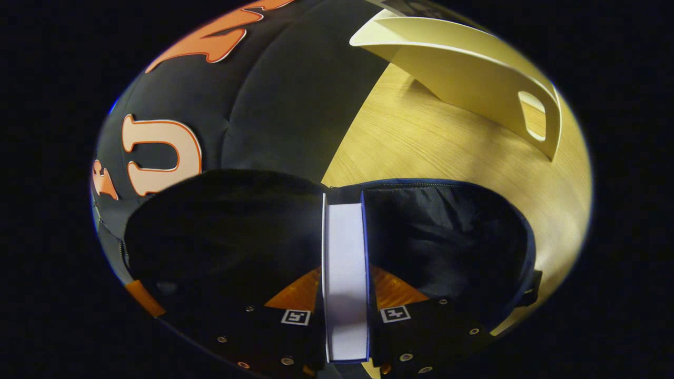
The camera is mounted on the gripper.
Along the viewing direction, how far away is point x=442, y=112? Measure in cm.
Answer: about 21.0 cm
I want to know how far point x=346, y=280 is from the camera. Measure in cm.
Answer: about 10.6 cm
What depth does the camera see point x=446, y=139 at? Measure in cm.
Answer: about 20.7 cm
